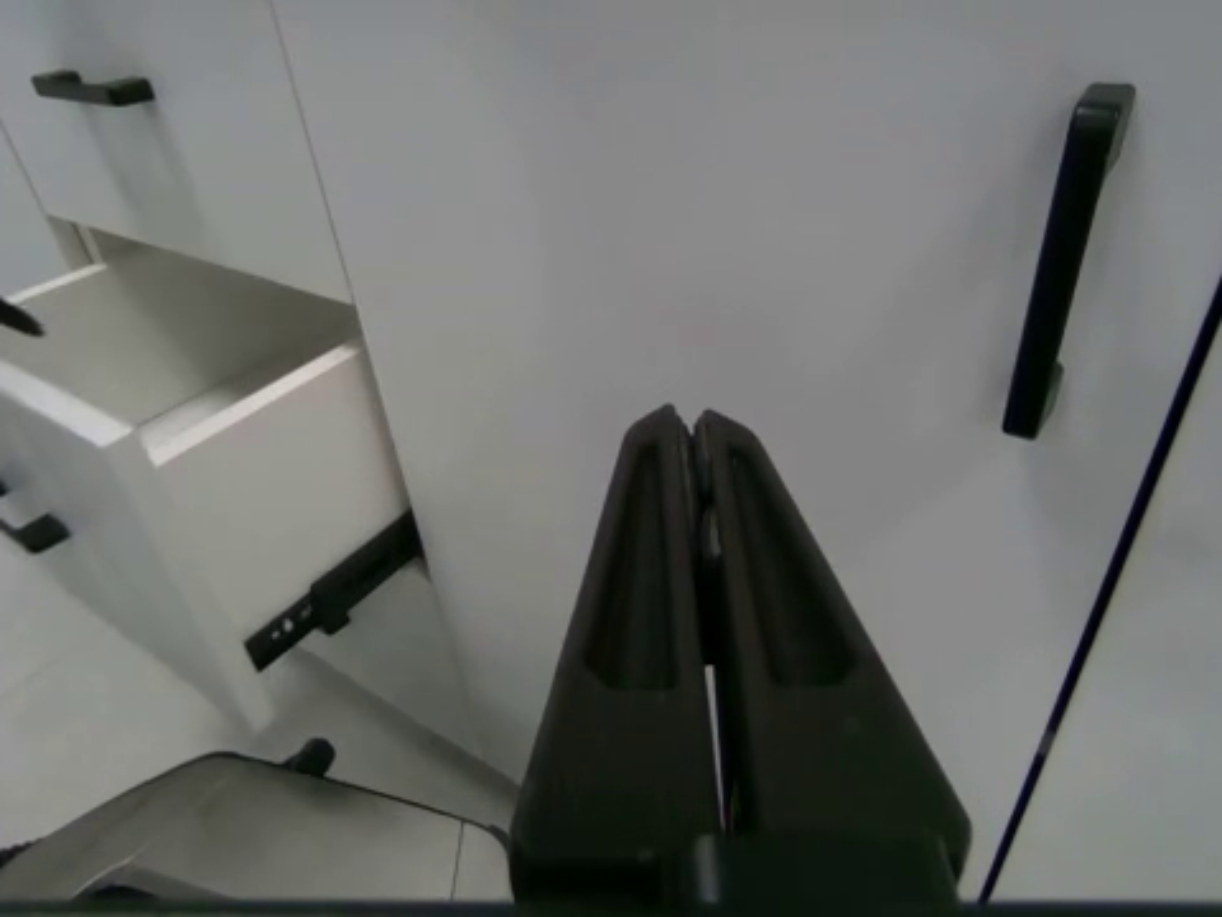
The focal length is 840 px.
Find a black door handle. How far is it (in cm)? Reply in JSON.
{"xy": [1103, 110], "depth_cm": 20.0}
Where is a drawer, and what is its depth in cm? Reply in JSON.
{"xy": [182, 169], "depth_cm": 49.7}
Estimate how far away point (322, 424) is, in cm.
49.9
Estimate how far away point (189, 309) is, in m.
0.719
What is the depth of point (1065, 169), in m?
0.210
